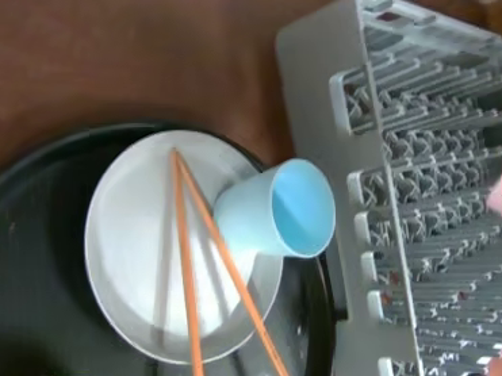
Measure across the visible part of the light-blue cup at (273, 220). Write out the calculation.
Actual size ≈ 9.7 cm
Opposite edges: (227, 242), (331, 194)
Apparent size = √((331 - 227)² + (242 - 194)²) = 115 px
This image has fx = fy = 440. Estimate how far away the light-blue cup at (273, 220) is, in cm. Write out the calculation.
Distance from the camera = focal length · actual size / apparent size = 440 · 9.7 / 115 = 37.1 cm
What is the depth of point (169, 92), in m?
0.376
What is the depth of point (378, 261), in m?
0.442
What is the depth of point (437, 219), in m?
0.631
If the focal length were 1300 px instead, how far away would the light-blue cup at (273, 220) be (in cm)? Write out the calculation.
Distance from the camera = focal length · actual size / apparent size = 1300 · 9.7 / 115 = 109.7 cm
